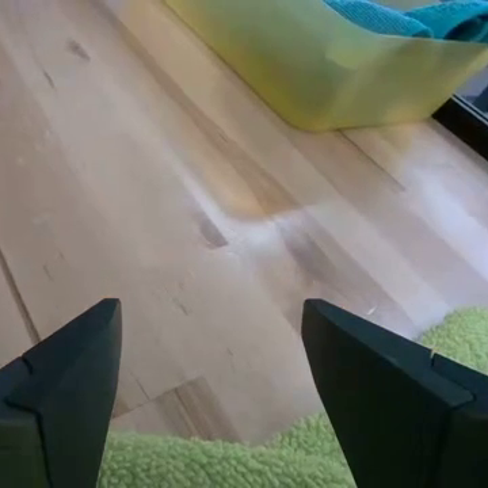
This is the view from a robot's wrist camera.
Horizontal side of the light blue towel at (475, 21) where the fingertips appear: left
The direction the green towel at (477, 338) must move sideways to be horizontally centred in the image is left.
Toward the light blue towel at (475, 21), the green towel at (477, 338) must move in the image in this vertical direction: up.
